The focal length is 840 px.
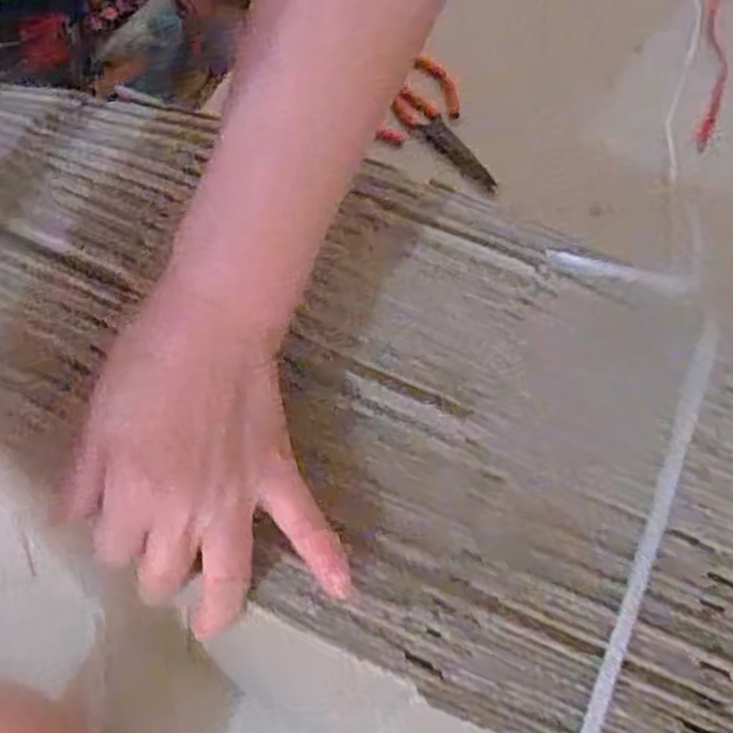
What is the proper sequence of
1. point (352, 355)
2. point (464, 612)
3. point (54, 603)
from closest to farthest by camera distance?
1. point (464, 612)
2. point (352, 355)
3. point (54, 603)

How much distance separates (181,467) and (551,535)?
162 mm

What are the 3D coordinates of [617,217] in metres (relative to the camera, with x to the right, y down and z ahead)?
(0.173, -0.109, 0.624)

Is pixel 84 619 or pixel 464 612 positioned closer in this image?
pixel 464 612

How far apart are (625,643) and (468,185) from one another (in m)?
0.363

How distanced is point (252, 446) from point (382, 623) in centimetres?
8.9

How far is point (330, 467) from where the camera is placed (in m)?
0.383

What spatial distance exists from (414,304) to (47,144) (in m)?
0.228

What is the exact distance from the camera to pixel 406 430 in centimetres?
39.8

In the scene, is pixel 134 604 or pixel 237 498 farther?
pixel 134 604

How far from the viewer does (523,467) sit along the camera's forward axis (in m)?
0.396

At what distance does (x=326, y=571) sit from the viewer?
347mm

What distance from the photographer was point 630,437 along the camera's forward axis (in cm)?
40.9

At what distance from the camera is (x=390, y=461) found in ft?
1.281

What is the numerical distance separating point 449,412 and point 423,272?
8.2cm

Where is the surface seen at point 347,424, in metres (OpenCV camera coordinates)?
(-0.012, 0.025, 0.393)

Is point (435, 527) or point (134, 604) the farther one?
point (134, 604)

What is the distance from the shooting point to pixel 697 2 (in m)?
0.718

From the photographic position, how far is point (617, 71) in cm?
66.1

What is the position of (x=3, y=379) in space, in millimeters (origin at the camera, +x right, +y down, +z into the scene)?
(-178, 7, 392)

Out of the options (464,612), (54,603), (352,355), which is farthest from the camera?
(54,603)

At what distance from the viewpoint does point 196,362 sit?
327mm

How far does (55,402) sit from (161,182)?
13.8 centimetres
